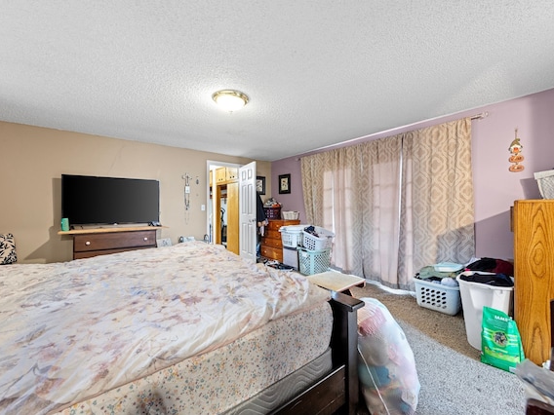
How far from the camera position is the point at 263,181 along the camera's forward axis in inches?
214

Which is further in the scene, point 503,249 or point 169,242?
point 169,242

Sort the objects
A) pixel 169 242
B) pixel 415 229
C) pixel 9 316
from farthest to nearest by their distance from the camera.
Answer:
pixel 169 242 > pixel 415 229 > pixel 9 316

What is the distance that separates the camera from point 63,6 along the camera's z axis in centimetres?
117

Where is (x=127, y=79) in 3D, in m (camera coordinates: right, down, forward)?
(-1.28, -1.09, 1.88)

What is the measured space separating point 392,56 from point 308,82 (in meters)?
0.65

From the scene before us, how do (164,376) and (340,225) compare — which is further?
(340,225)

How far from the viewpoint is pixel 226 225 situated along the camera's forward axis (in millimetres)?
6051

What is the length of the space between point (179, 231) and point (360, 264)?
3204mm

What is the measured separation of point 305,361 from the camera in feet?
3.75

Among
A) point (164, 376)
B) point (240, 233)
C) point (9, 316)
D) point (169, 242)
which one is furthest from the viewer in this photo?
point (240, 233)

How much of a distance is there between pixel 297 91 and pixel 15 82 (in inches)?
97.9

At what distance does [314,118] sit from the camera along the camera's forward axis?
289 centimetres

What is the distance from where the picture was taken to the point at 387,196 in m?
3.48

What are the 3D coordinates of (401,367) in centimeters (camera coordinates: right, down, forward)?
(70, 91, 135)

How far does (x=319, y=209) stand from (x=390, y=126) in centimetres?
184

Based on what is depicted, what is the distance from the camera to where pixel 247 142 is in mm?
3874

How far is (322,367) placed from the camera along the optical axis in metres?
1.20

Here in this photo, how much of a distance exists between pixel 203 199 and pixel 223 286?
3.30 meters

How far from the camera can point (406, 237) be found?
3283 mm

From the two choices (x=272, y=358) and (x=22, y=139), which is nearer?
(x=272, y=358)

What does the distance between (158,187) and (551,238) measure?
4.48 meters

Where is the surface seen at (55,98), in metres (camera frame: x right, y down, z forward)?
(-2.23, -1.09, 2.16)
